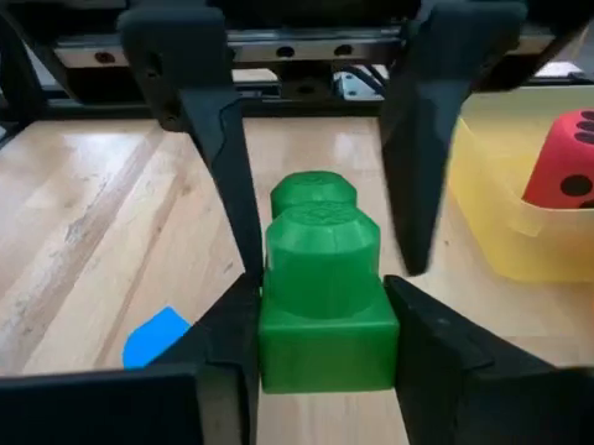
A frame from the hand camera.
(1) Which is farther out, the green brick at pixel (327, 291) or point (113, 204)?
Options: point (113, 204) | the green brick at pixel (327, 291)
Solution: point (113, 204)
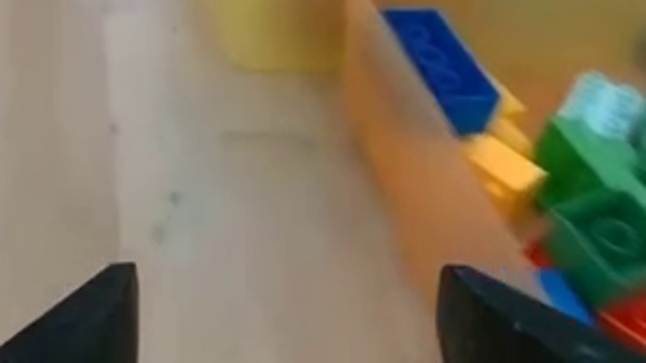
(2) Which is farther out, point (640, 86) or point (260, 47)?
Options: point (640, 86) | point (260, 47)
Solution: point (640, 86)
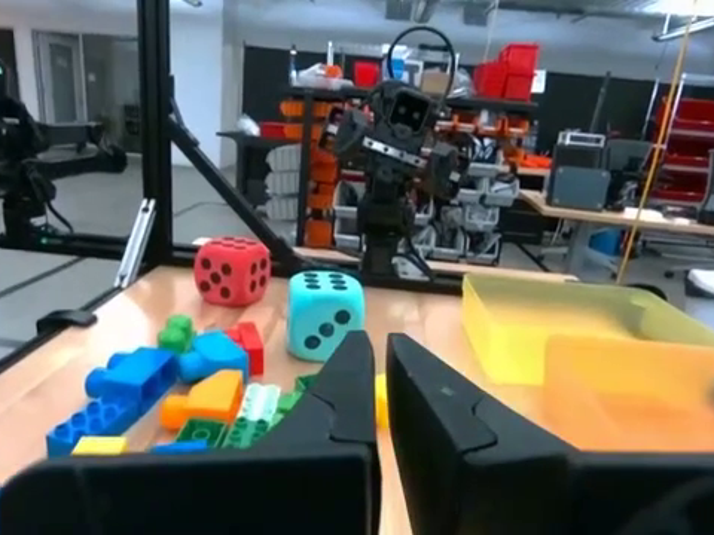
(3) Which is farther out, point (335, 370) or the bricks at pixel (216, 397)?
Options: point (335, 370) | the bricks at pixel (216, 397)
Solution: the bricks at pixel (216, 397)
